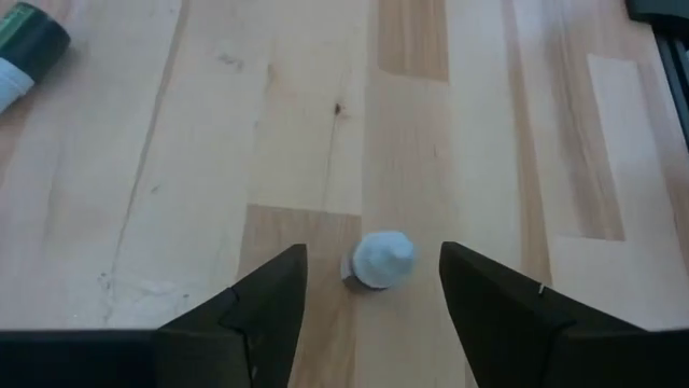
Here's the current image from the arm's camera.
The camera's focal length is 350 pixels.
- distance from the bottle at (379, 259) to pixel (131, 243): 4 in
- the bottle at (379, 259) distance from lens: 5 in
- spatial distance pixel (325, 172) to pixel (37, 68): 5 in
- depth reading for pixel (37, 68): 5 in
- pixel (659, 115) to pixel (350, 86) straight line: 8 in
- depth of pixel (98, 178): 5 in
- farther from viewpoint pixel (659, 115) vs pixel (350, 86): pixel (659, 115)
